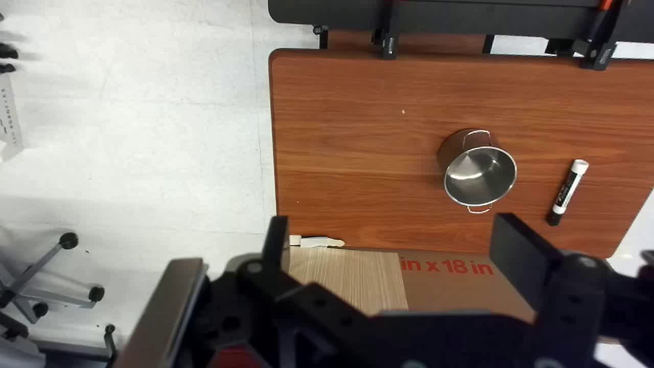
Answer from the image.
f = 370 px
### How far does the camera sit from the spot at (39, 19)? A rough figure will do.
1.3 meters, roughly.

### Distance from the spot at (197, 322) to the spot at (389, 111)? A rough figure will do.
Looks like 0.5 meters.

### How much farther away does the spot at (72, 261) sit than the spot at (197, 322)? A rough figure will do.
Roughly 1.8 meters farther from the camera.

